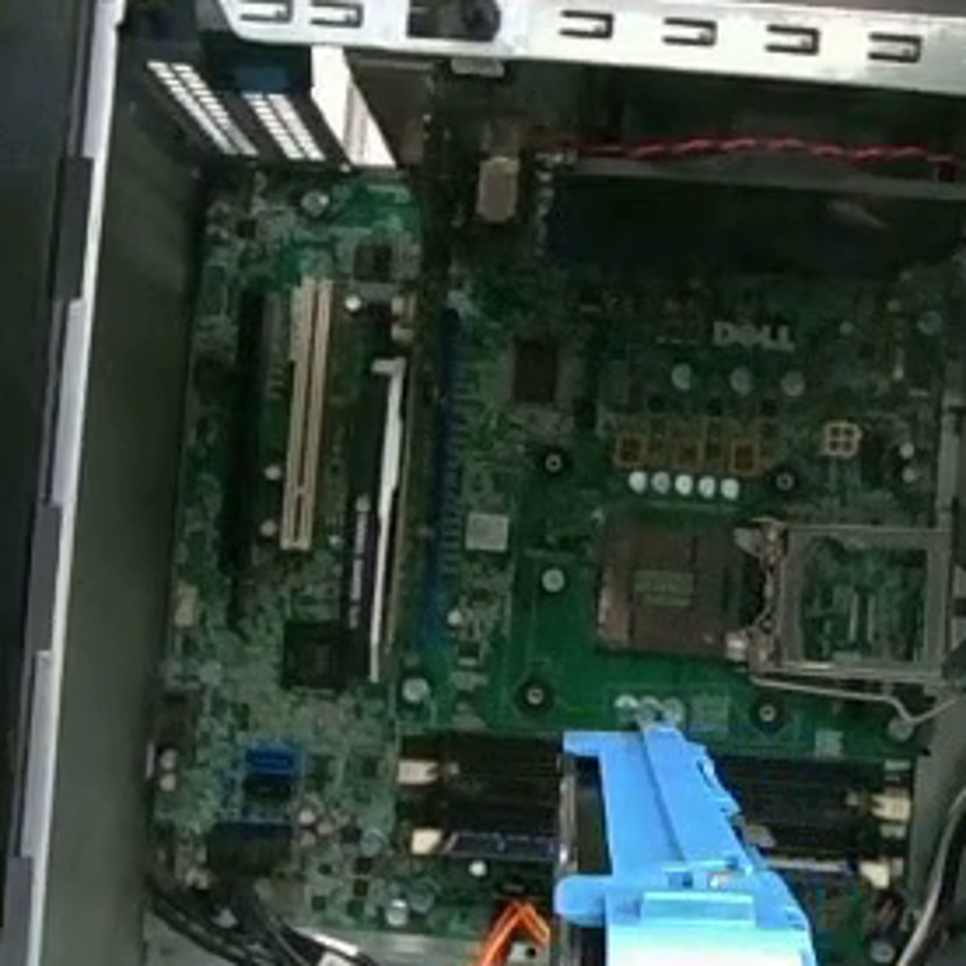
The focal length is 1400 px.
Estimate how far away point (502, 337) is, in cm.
45.0
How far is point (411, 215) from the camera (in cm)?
45.1
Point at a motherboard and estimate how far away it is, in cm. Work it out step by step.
Pixel: (516, 491)
Endpoints: (179, 521), (962, 601)
Span in pixels = √((962 − 179)² + (601 − 521)²) = 787 px
Real span ≈ 24.8 cm
Distance from the camera = focal length × real span / span in pixels = 1400 × 24.8 / 787 = 44.1 cm
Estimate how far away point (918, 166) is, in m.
0.31
